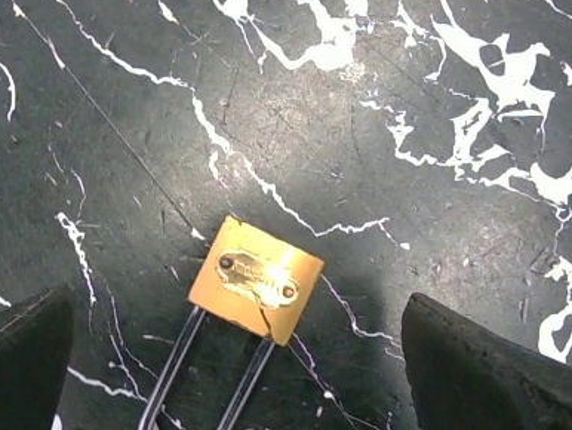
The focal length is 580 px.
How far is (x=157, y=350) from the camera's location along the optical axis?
162mm

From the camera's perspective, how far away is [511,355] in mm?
103

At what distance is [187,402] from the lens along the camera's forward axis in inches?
6.42

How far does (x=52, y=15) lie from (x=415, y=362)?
0.134 meters

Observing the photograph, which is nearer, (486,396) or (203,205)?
(486,396)

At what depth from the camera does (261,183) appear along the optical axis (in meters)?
0.165

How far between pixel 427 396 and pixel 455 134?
0.076 meters

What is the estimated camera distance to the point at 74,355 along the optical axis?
16.1 cm

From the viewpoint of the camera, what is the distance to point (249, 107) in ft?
0.540

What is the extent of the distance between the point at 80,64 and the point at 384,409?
0.429ft

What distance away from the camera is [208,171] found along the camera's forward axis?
0.164m

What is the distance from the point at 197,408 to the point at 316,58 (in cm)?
10.5

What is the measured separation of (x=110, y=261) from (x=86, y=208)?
0.054ft

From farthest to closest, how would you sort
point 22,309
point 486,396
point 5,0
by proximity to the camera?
point 5,0 → point 22,309 → point 486,396

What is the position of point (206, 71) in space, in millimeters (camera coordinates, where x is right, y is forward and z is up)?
(-22, 164, 40)

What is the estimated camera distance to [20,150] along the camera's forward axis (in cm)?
16.0

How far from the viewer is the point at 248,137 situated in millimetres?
164

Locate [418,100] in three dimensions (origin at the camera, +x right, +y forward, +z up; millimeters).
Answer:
(37, 168, 32)

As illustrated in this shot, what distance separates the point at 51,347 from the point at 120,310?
3.5cm

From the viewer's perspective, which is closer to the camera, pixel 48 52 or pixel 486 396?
pixel 486 396

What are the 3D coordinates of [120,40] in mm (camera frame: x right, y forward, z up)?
(-47, 162, 49)

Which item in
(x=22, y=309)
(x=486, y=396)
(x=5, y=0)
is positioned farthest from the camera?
(x=5, y=0)

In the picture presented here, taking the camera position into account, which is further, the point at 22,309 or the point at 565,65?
the point at 565,65
